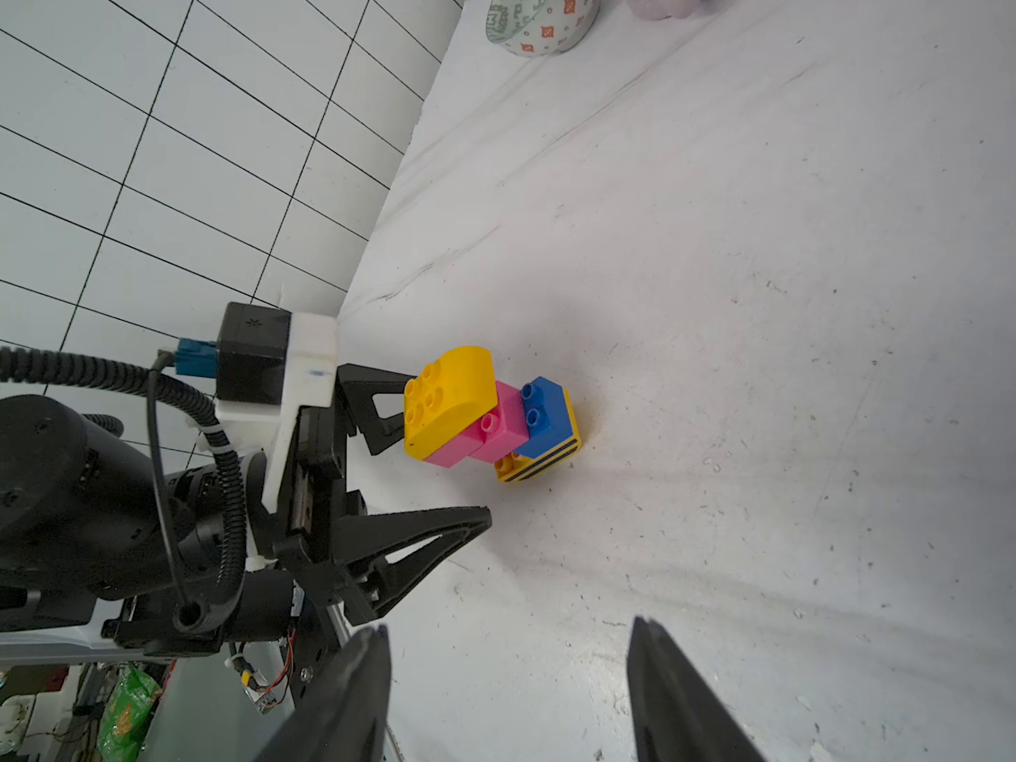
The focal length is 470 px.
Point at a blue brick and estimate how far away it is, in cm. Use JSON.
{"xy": [545, 397], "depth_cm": 26.6}
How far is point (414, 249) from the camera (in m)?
0.535
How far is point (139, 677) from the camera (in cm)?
79.5
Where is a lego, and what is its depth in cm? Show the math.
Location: (451, 394)
Endpoints: (404, 429), (491, 363)
Size in pixels = √((491 - 404)² + (429 - 363)²) = 109 px
True size ≈ 5.5 cm
Distance = focal length · true size / size in pixels = 470 · 5.5 / 109 = 23.7 cm
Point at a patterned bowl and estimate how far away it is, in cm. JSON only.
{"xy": [545, 25], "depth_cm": 36.8}
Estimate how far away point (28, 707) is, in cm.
107.7
